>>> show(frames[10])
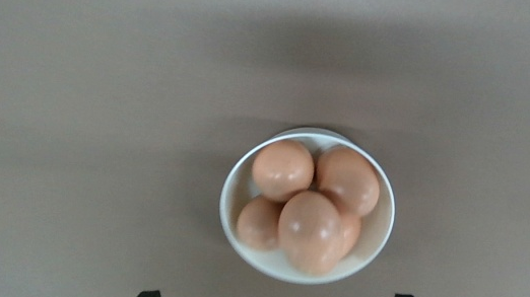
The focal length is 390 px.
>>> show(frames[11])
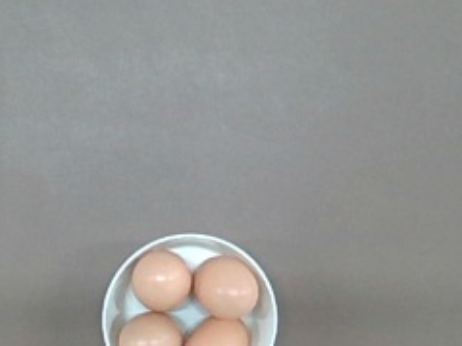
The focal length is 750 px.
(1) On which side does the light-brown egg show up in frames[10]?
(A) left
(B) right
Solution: (B) right
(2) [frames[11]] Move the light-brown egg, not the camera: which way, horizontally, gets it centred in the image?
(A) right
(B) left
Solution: (A) right
